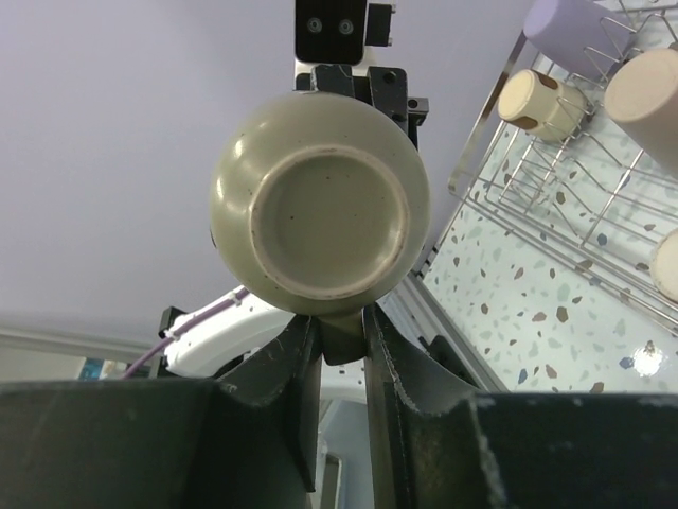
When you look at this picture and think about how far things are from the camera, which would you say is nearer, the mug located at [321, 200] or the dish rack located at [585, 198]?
mug

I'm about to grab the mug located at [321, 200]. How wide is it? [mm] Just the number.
60

